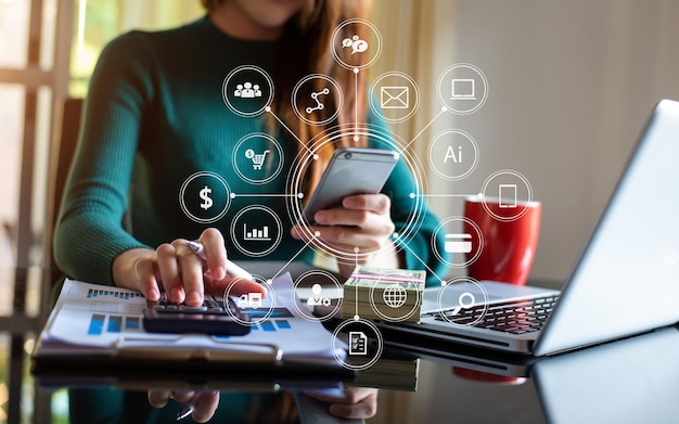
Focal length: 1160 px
In this image, the surface at (133, 130) is behind the calculator at (195, 318) by roughly 2.5ft.
Seen from the camera, the surface at (104, 88) lies at a depth of 6.1ft.
Comparing the surface at (412, 43) and the white smartphone at (350, 177), the smaller distance from the camera belongs to the white smartphone at (350, 177).
Comparing how far the laptop keyboard at (505, 316) and the printed document with graph at (127, 332) are from the camera, the farther is the laptop keyboard.
The surface at (426, 23) appears at a camera distance of 6.1ft.
